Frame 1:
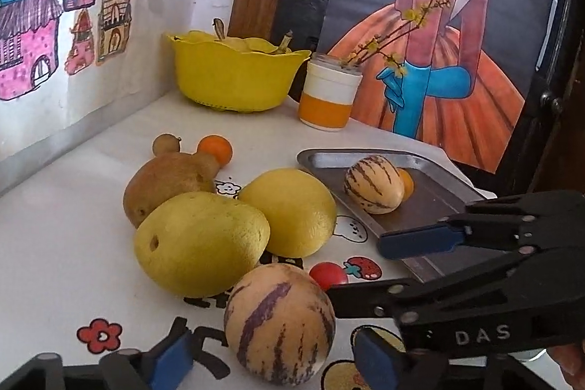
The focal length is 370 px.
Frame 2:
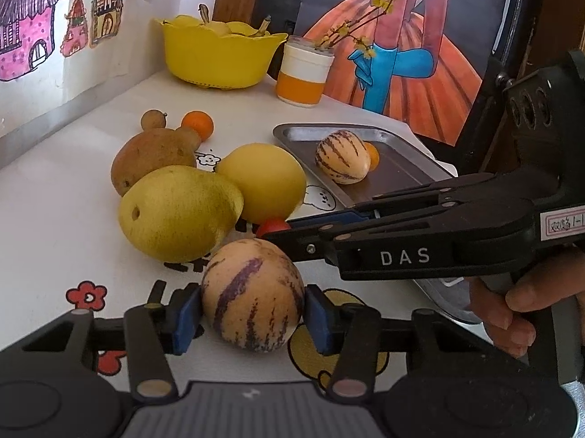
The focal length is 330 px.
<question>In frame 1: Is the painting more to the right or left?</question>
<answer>left</answer>
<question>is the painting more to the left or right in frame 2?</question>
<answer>left</answer>
